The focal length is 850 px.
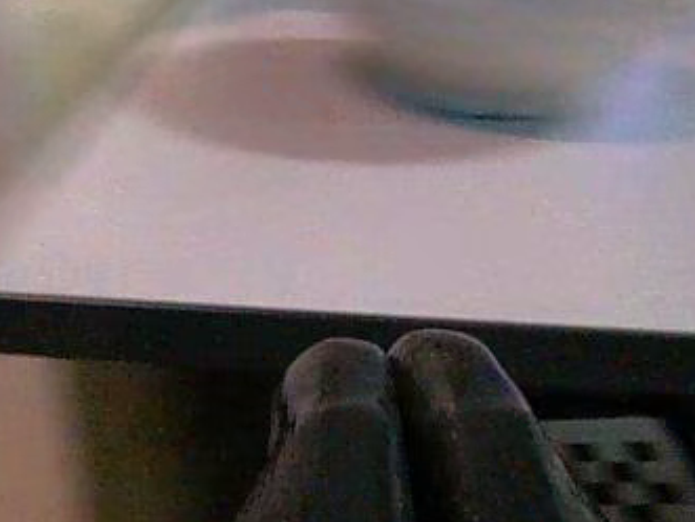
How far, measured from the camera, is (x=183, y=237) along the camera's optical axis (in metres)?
0.225

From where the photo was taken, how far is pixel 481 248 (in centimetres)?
22.8

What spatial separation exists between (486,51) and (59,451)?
0.925ft

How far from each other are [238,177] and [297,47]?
0.166 meters

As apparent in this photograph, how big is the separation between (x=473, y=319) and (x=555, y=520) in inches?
5.24

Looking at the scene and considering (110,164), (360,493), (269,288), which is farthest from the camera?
(110,164)

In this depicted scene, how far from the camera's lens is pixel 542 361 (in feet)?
0.637

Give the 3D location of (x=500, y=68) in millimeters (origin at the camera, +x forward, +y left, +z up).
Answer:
(294, -51, 65)

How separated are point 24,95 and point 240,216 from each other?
0.527 ft

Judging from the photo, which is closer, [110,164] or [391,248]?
[391,248]

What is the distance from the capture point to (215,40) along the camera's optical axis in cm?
41.0

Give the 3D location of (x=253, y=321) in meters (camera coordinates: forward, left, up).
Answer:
(0.192, 0.021, -0.014)

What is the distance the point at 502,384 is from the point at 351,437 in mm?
19

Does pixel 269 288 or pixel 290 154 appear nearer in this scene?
pixel 269 288

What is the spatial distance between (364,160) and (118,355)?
0.384 ft

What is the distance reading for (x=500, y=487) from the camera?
0.214ft

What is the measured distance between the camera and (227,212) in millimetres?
240

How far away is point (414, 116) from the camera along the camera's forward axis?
0.324m

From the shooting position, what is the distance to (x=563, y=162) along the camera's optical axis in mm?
289

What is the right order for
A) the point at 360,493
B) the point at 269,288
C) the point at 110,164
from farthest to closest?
1. the point at 110,164
2. the point at 269,288
3. the point at 360,493

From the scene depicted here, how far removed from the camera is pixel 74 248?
0.215 metres

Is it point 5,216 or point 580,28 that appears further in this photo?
point 580,28

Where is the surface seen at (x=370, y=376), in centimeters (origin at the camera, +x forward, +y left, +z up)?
(8.4, -0.2, -1.1)
